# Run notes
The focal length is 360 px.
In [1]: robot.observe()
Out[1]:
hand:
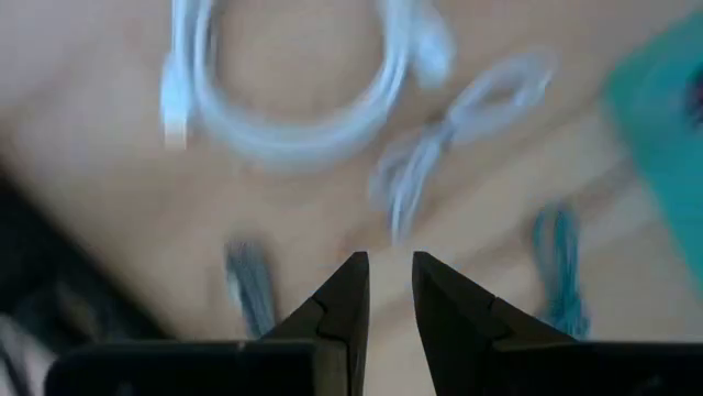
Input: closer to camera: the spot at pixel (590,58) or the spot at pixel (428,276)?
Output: spot at pixel (428,276)
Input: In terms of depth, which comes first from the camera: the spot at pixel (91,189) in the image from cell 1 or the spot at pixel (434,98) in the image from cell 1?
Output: spot at pixel (434,98) in the image from cell 1
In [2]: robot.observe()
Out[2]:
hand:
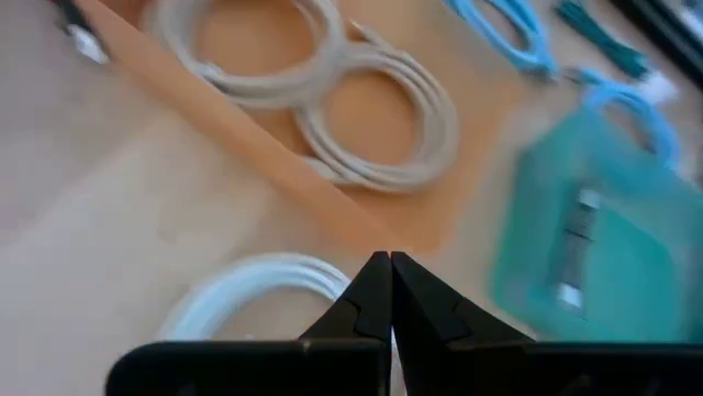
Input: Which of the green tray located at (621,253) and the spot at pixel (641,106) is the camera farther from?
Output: spot at pixel (641,106)
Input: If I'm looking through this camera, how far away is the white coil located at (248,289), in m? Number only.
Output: 0.208
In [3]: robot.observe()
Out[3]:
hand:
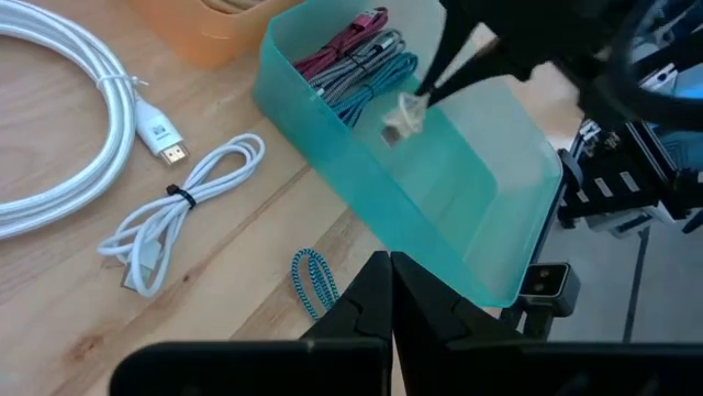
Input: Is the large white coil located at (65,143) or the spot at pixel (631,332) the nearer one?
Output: large white coil located at (65,143)
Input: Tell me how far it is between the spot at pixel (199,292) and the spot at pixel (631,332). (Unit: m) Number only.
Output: 2.498
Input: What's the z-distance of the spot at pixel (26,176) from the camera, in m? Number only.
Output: 0.185
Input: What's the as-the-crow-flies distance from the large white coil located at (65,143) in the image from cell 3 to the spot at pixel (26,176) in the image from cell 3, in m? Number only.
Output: 0.025
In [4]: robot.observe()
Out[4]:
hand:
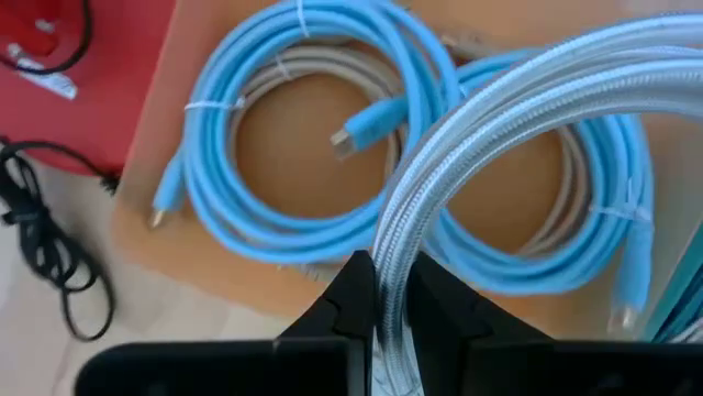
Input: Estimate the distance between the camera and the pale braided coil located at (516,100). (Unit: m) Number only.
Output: 0.074
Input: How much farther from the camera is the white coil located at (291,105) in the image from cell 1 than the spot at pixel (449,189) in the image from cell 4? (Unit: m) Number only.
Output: 0.127
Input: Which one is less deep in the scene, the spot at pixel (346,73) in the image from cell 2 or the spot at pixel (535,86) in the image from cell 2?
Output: spot at pixel (346,73) in the image from cell 2
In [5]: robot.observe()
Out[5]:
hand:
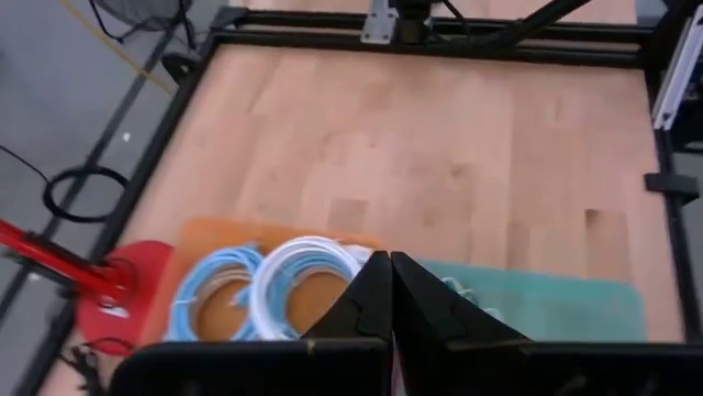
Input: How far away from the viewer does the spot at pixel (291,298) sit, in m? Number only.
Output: 0.425
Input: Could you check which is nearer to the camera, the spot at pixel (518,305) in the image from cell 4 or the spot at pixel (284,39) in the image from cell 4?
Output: spot at pixel (284,39) in the image from cell 4
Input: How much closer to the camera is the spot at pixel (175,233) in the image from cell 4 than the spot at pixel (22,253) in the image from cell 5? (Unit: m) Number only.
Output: 0.130
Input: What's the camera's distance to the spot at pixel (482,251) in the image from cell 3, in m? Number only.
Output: 0.337
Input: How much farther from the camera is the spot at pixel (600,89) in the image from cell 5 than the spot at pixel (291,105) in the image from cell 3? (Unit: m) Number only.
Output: 0.306
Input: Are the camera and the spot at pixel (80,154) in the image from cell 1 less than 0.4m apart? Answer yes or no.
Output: yes
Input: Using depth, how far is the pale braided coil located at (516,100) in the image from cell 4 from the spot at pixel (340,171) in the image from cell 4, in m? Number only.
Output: 0.134
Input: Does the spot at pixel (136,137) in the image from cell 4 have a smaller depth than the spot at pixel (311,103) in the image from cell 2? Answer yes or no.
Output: yes
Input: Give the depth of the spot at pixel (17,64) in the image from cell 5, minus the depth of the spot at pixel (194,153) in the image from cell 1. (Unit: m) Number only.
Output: 2.052
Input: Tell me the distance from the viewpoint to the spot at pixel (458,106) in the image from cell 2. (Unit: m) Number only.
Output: 0.338
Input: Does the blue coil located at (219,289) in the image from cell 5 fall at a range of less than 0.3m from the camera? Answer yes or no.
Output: no
